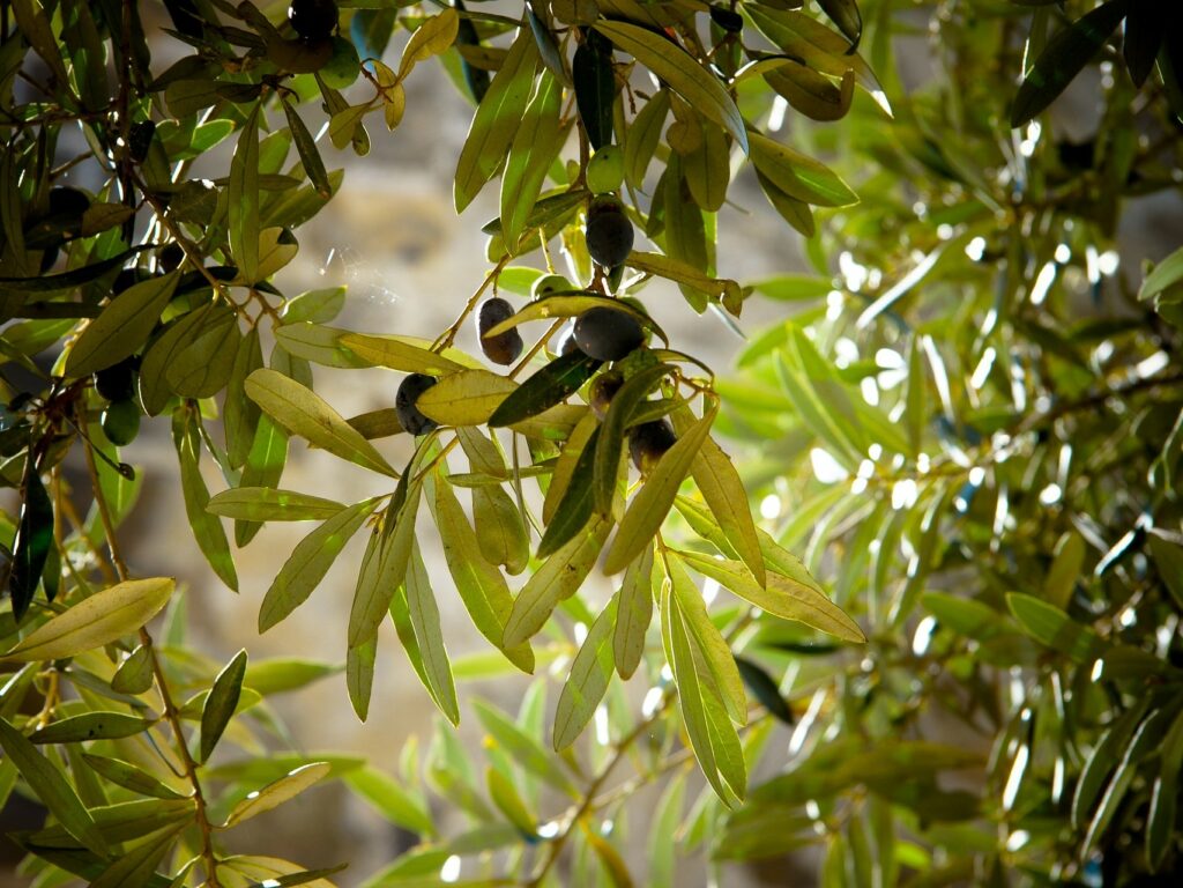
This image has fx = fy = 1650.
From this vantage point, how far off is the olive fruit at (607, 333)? 411 mm
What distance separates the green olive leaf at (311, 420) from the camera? 442 mm
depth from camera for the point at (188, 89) 455 mm
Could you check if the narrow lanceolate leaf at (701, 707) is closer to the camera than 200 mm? no
